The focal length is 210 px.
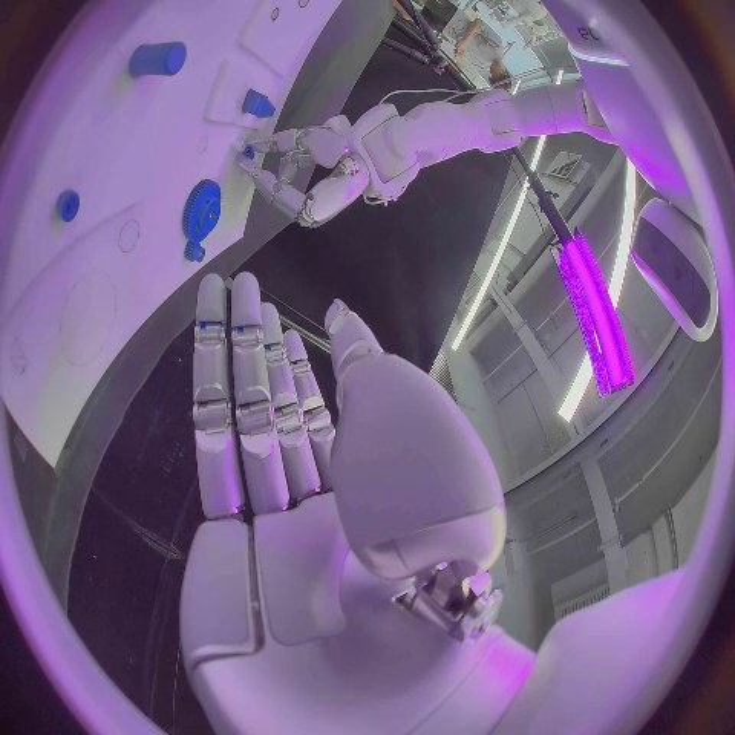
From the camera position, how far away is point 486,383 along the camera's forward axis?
8.343 ft

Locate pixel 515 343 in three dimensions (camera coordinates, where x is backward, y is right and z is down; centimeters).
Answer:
(-232.6, 211.6, -24.2)

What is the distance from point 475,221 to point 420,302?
0.447 meters

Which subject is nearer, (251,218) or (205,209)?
(205,209)

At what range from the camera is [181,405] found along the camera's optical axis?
0.558 metres

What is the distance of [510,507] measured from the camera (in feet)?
4.745

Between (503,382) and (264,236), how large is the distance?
2939 mm

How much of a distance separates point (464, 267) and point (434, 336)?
346 millimetres

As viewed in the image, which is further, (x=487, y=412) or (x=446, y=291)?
(x=487, y=412)

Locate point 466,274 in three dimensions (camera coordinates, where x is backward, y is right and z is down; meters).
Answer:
(-0.960, 0.562, -0.384)

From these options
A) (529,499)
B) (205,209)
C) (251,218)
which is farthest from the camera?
(529,499)

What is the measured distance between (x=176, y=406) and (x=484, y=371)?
3235 mm

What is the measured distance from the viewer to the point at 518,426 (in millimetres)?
2018

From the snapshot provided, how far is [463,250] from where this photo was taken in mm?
898

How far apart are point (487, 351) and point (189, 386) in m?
3.291

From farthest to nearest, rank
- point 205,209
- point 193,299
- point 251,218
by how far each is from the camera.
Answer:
point 251,218, point 193,299, point 205,209

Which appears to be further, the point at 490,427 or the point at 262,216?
the point at 490,427

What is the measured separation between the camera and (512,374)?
228.8 cm

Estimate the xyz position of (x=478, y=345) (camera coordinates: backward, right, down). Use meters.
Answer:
(-2.812, 1.803, -0.252)

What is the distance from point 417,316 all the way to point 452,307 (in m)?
0.210

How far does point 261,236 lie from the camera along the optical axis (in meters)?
0.436

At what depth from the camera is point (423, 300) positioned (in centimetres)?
100.1

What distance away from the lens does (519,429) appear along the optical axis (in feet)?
6.526
